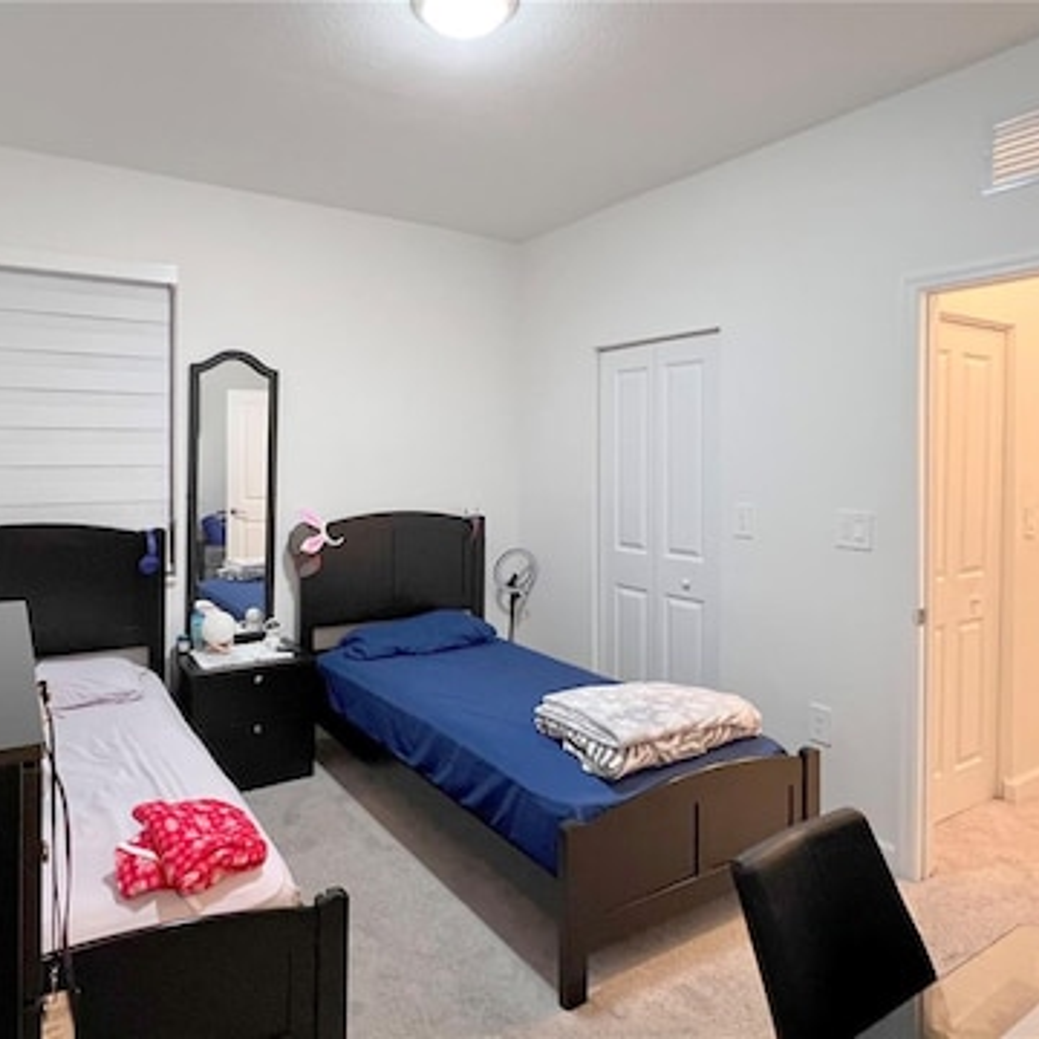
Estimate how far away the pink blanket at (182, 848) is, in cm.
172.8
